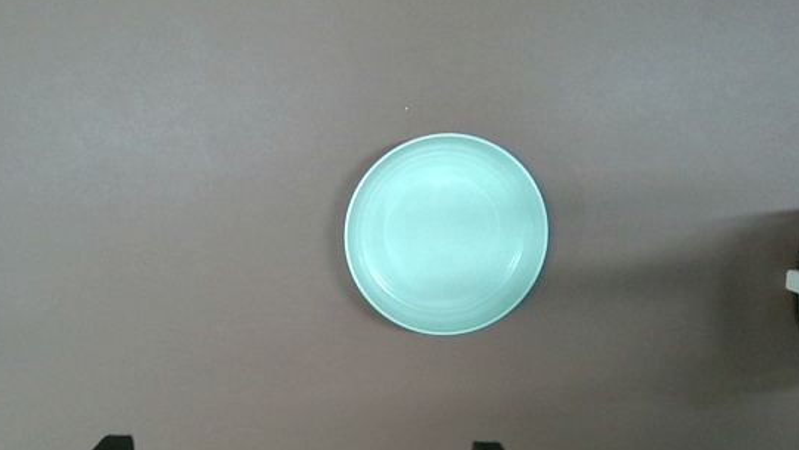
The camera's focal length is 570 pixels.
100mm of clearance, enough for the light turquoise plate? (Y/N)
N
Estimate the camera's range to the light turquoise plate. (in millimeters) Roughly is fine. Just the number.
539
